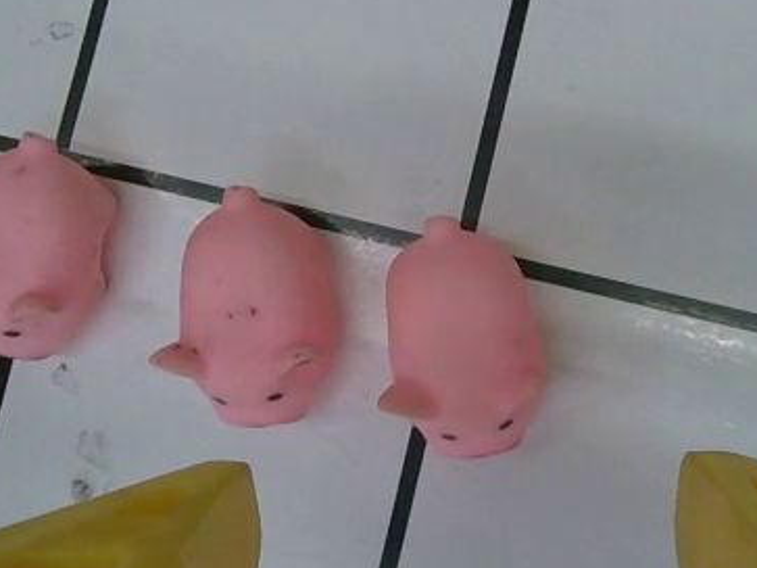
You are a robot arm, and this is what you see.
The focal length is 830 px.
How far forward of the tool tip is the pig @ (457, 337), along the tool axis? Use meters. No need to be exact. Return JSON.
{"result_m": 0.06}
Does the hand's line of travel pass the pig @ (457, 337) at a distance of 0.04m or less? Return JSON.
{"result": true}
